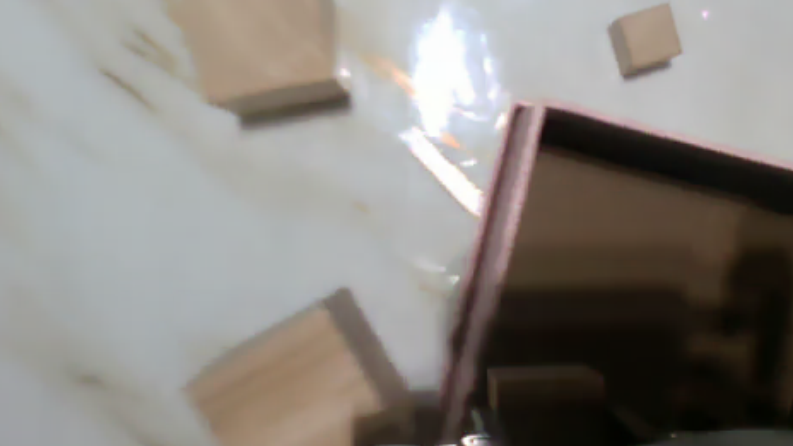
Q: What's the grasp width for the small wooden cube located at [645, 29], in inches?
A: 0.9
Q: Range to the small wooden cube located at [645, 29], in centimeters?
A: 29.3
